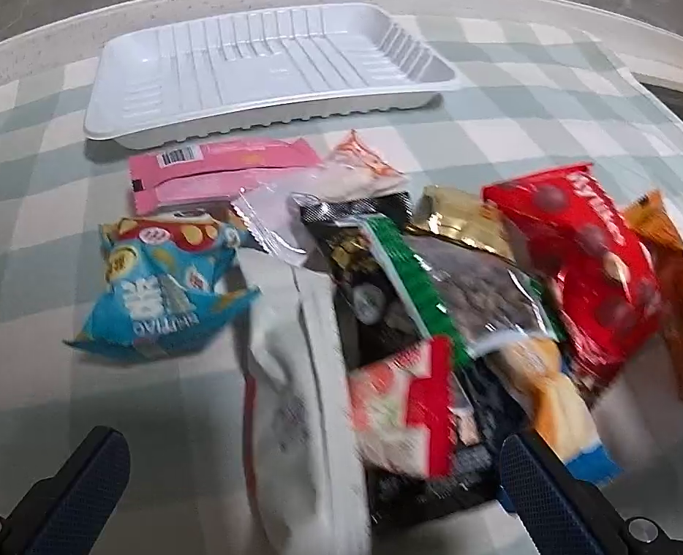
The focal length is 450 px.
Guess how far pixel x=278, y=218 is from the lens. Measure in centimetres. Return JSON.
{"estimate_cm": 21.9}

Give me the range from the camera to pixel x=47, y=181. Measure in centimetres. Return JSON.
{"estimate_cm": 26.7}

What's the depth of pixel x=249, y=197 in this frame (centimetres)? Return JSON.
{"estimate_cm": 22.0}

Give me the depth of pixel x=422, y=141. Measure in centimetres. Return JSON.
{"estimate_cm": 30.9}

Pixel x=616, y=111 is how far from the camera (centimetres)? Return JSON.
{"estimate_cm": 39.0}

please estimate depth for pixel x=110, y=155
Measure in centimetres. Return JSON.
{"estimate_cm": 28.5}

